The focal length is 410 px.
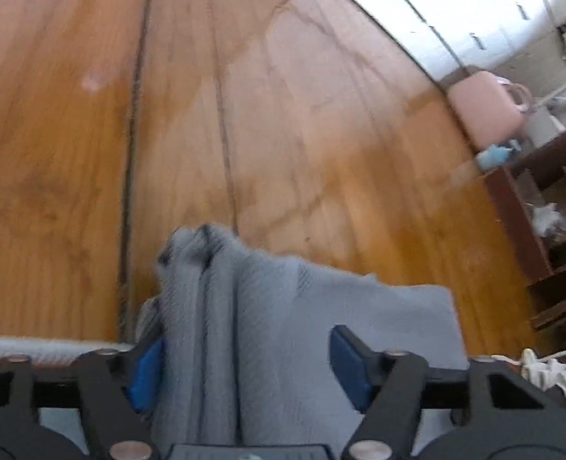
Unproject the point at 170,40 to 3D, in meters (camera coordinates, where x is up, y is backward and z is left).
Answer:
(0.138, -0.265, 0.079)

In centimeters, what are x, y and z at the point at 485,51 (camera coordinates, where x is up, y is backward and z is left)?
(61.7, -118.2, -70.5)

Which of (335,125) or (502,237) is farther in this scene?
(502,237)

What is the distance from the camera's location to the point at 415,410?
76 mm

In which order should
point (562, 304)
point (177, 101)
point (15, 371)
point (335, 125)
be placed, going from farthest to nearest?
point (562, 304), point (335, 125), point (177, 101), point (15, 371)

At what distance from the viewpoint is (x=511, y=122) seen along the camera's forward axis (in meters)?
1.149

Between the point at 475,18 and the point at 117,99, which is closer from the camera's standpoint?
the point at 117,99

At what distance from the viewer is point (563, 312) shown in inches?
31.47

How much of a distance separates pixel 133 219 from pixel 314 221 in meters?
0.142

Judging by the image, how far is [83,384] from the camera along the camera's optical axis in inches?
3.11

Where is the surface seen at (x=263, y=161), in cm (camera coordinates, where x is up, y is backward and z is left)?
(4.7, -27.7, 1.3)

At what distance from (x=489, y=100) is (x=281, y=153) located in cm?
122.9

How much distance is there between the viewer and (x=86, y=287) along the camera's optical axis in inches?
5.92

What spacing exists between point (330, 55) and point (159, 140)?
0.378 meters

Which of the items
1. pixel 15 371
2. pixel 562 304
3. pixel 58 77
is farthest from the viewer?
pixel 562 304

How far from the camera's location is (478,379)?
8.3 centimetres

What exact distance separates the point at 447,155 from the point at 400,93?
0.554 ft

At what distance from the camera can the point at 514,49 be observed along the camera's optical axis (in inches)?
45.87

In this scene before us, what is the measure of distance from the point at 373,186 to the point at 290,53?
0.168 meters

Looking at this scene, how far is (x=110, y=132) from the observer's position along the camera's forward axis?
0.629 ft

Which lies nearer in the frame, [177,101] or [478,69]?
[177,101]

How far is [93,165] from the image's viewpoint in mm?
177

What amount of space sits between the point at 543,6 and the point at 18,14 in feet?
4.820
